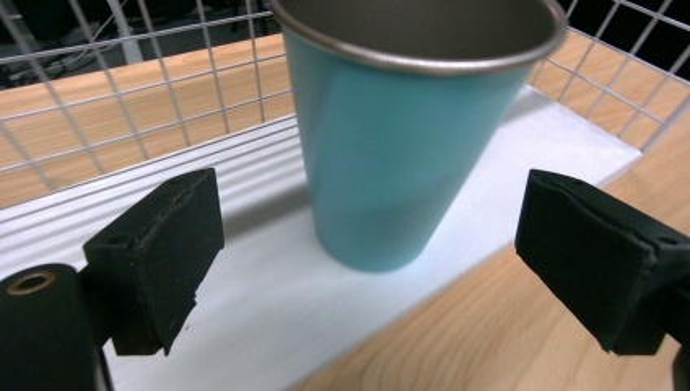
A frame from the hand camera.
Using depth, how far is the point at (238, 333) from the point at (391, 106)? 4.5 inches
What distance separates the point at (34, 240) from the point at (311, 372)? 5.9 inches
Where in the image can you see the cup? If it isn't there, say "skip". (399, 155)
